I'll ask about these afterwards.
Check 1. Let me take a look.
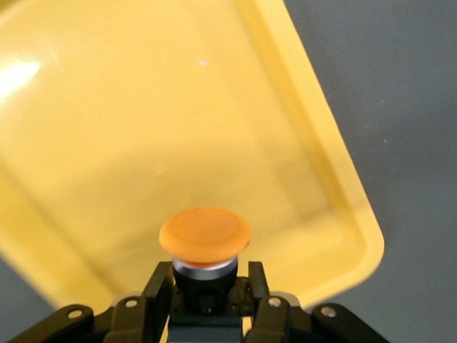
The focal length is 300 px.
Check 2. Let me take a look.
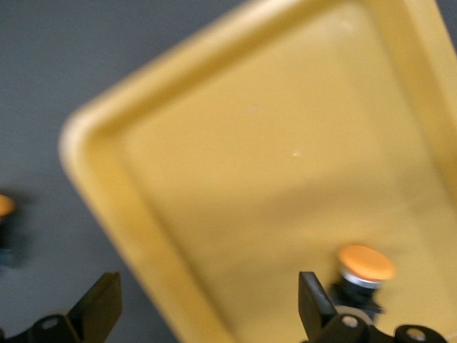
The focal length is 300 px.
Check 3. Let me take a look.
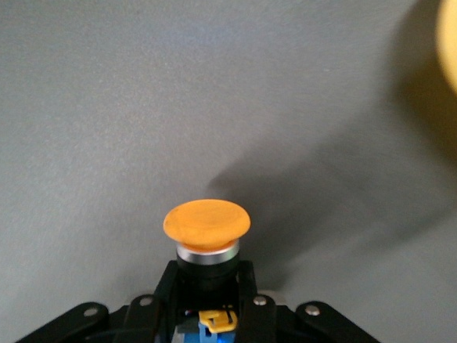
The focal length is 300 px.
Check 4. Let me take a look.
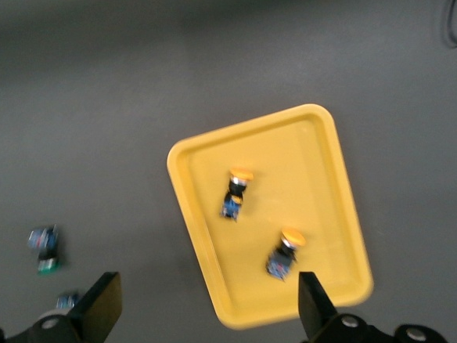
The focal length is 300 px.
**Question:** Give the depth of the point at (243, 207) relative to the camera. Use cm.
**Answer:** About 52.2 centimetres.

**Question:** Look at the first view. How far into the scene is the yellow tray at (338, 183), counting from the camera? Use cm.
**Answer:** About 23.1 centimetres.

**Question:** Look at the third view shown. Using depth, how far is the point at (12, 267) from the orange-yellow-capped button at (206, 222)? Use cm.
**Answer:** About 13.7 centimetres.

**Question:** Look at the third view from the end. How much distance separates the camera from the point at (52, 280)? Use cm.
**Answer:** About 28.4 centimetres.

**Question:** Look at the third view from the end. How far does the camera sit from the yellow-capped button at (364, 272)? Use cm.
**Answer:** About 23.2 centimetres.

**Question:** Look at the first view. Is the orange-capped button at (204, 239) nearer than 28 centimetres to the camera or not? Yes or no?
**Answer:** Yes.

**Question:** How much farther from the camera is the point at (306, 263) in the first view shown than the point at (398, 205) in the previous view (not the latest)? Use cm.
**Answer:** 12.0 centimetres.

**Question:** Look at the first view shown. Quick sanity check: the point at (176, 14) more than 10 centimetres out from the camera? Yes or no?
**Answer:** Yes.

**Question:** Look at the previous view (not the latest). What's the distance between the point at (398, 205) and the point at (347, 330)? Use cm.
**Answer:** About 8.1 centimetres.

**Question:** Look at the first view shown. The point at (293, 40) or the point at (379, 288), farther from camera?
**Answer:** The point at (379, 288).

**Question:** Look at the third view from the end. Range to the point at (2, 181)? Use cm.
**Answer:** About 26.5 centimetres.

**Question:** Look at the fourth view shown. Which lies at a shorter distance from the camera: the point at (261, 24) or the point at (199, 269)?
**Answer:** The point at (261, 24).

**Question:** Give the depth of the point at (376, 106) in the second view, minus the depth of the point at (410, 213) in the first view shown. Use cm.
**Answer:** -3.5 centimetres.

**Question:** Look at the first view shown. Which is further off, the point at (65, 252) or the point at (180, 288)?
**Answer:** The point at (65, 252).

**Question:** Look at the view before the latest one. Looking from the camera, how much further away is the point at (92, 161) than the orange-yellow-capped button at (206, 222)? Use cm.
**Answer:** About 2.6 centimetres.

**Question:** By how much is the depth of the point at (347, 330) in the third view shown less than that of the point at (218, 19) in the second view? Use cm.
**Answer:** 12.6 centimetres.

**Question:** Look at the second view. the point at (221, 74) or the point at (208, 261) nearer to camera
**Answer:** The point at (221, 74).

